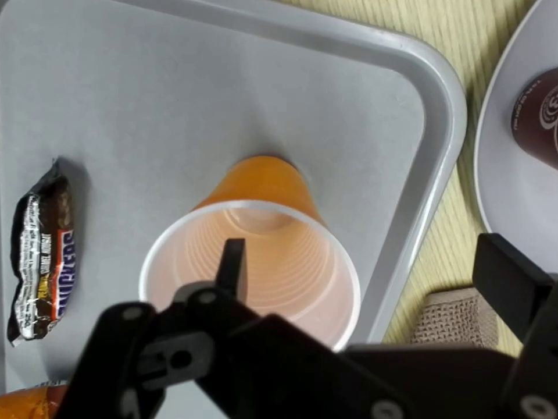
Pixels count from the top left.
Give me the depth of the grey tray near (x=138, y=75). (Unit: m) No need to be exact. Digits only.
0.26
Give me the depth of point (x=417, y=235). (Unit: m) No need to be exact. Digits only.
0.28
Give me the depth of point (x=364, y=399). (Unit: m) No need to be exact. Digits only.
0.07
Give me the depth of point (x=321, y=75). (Unit: m) No need to be exact. Digits only.
0.26
Give me the depth of point (x=172, y=74). (Unit: m) No need to be exact. Digits only.
0.26
Give me the depth of point (x=169, y=315). (Unit: m) No need to be exact. Digits only.
0.11
